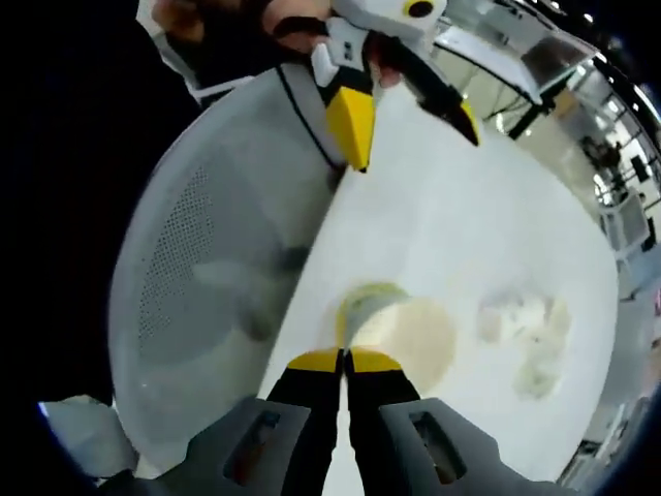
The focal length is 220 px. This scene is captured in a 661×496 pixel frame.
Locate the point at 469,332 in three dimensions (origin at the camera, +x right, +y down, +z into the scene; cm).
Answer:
(17.5, 11.0, 25.0)

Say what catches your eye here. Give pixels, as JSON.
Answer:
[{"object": "white mesh chair", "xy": [196, 269]}]

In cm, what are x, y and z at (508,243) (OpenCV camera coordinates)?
(28.2, -1.4, 29.3)

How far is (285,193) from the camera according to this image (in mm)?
240

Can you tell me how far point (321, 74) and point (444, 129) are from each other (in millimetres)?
343

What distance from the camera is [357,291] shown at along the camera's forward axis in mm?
255

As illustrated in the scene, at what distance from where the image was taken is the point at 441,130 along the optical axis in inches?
13.58

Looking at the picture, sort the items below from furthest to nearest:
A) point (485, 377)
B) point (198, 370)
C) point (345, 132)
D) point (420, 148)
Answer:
point (420, 148) > point (485, 377) > point (198, 370) > point (345, 132)

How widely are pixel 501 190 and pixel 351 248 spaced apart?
0.314 metres

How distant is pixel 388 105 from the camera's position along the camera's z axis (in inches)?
13.81

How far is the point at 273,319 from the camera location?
0.257 metres

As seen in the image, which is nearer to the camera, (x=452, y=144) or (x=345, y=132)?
(x=345, y=132)

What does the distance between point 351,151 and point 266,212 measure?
0.141 meters

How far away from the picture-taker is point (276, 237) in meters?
0.247

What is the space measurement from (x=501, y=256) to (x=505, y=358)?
0.537 feet

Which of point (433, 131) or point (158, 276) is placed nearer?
point (158, 276)

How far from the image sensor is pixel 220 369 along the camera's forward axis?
0.628 feet

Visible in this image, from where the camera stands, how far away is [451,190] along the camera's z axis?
1.007ft
